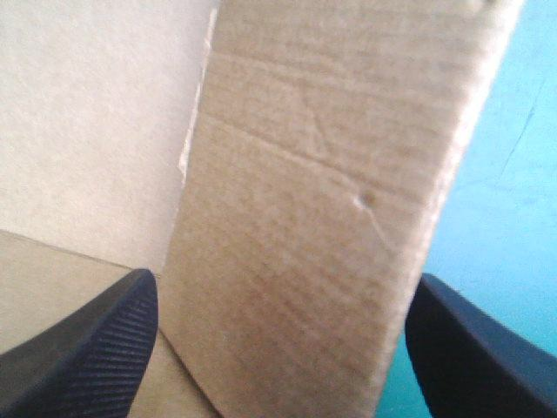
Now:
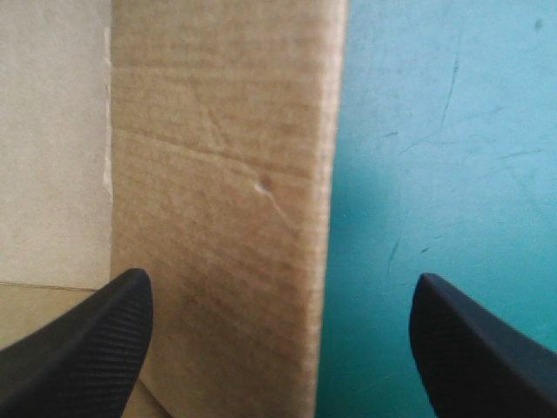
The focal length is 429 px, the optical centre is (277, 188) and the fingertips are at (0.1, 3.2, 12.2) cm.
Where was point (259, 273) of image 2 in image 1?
[341, 284]
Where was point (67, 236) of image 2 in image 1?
[120, 208]
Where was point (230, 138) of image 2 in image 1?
[335, 147]
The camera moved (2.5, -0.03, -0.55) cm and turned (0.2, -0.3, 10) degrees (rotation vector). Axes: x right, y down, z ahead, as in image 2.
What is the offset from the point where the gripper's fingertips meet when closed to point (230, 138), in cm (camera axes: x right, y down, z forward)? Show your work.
Match in image 1: (335, 147)
Lens distortion: small
Corrected for the turn = (335, 147) rotated by (-0.2, 0.3, -10) degrees = (329, 139)
Disparity in x = 329 - 230 = 99 px
Pixels from centre = 329 - 277 = 52 px
Depth = (focal length * move right - pixels from centre * move ahead) / disparity = (429 * 2.5 - 52 * (-0.55)) / 99 = (1072.5 - (-28.6)) / 99 = 1101.1 / 99 = 11.1 cm
Right of the camera = (x - centre x) * depth / focal length = (230 - 277) * 11.1 / 429 = -1.2 cm
Down from the camera = (y - centre y) * depth / focal length = (138 - 188) * 11.1 / 429 = -1.3 cm
From the fingertips = (right, down, depth) - fingertips = (-1.2, -1.3, 11.1) - (0.1, 3.2, 12.2) = (-1.3, -4.5, -1.1) cm
Would closing now pinch that exact spot? no
